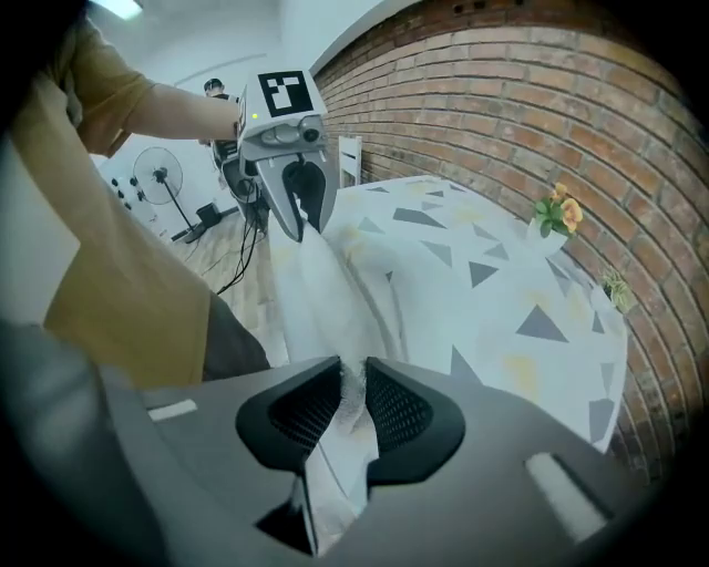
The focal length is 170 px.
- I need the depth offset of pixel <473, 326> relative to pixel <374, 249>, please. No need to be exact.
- Around -0.10 metres.
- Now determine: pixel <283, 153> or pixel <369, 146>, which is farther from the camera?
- Pixel <369, 146>.
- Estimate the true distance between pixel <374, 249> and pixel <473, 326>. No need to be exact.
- Around 0.18 metres.
